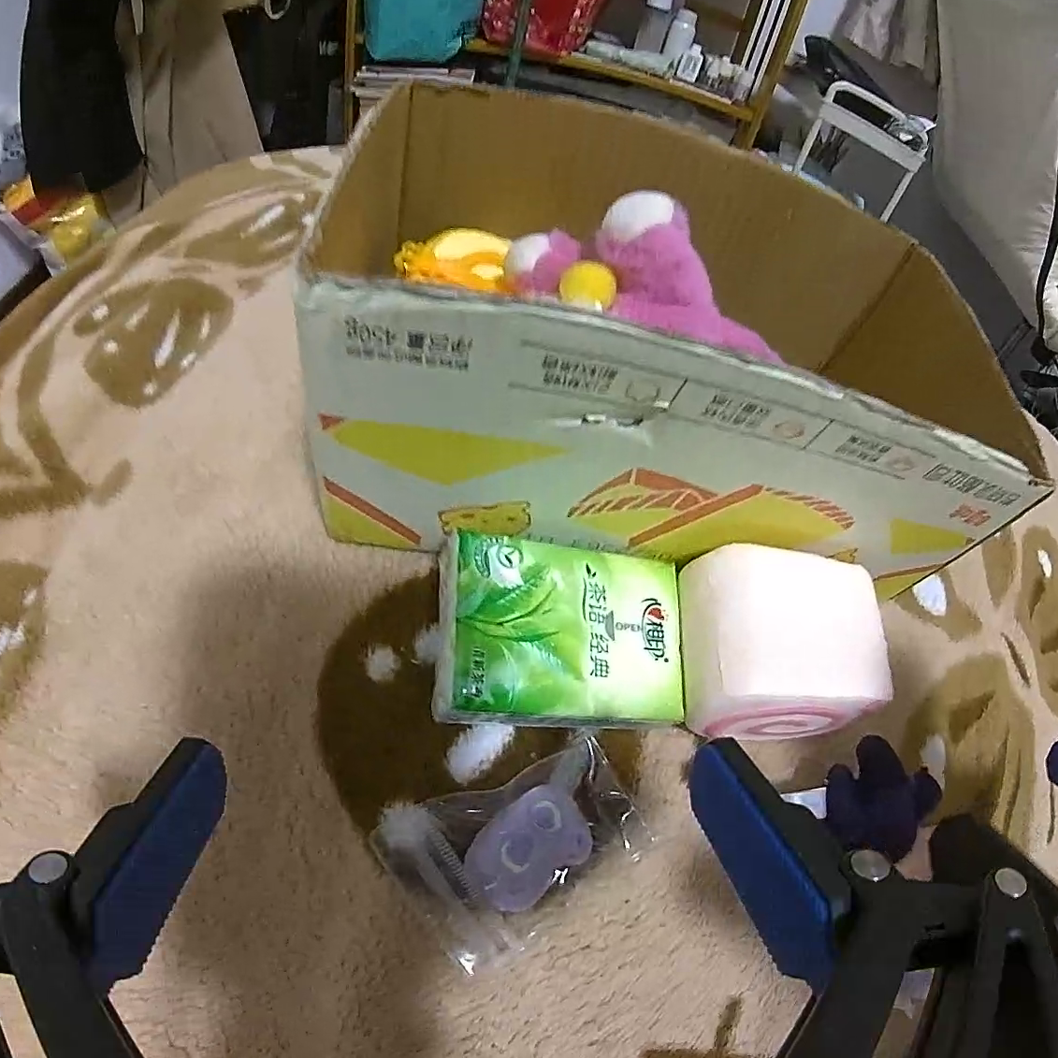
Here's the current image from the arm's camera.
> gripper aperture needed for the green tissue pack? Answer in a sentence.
A grasp on the green tissue pack requires a jaw opening of about 5cm.
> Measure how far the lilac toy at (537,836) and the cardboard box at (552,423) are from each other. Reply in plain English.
Straight-line distance, the lilac toy at (537,836) to the cardboard box at (552,423): 12cm.
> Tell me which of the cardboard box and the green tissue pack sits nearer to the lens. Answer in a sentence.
Of the two, the cardboard box and the green tissue pack, the one nearest the camera is the cardboard box.
